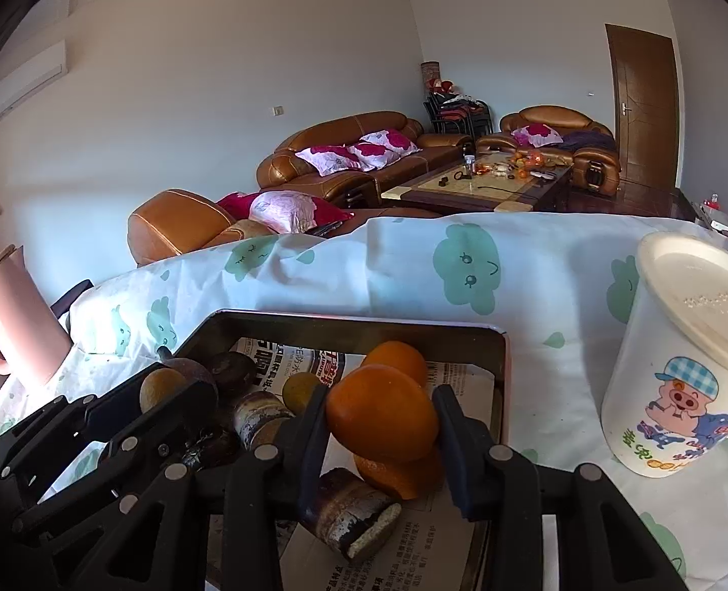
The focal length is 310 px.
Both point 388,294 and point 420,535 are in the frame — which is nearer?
point 420,535

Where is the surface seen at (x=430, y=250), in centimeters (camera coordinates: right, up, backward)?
(4.4, 3.0, -20.2)

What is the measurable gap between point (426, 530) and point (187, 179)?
8.545 feet

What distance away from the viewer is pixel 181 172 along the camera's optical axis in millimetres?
1977

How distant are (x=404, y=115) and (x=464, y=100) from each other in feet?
2.621

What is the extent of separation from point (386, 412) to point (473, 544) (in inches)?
3.08

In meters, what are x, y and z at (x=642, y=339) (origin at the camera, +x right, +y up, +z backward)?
(0.109, -0.016, -0.084)

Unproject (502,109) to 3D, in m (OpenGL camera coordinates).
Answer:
(1.756, 2.473, -3.235)

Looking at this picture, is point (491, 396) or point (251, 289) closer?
point (491, 396)

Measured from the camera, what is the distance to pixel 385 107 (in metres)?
3.265

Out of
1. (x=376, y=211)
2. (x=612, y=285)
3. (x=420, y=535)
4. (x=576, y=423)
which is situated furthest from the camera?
(x=376, y=211)

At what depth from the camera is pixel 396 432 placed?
0.091m

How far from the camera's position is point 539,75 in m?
2.634

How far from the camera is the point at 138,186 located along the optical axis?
5.733 ft

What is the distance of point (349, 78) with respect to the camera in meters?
2.798

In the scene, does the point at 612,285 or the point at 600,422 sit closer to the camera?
the point at 600,422

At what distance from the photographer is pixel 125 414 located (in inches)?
4.06

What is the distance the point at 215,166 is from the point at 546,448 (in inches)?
106.03

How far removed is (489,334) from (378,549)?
11.6cm

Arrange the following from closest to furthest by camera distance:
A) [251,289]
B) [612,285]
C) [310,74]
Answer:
1. [612,285]
2. [251,289]
3. [310,74]

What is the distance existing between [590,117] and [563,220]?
13.299 ft

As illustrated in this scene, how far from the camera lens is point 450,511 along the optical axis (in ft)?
0.365

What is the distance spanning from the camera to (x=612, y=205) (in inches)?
85.07
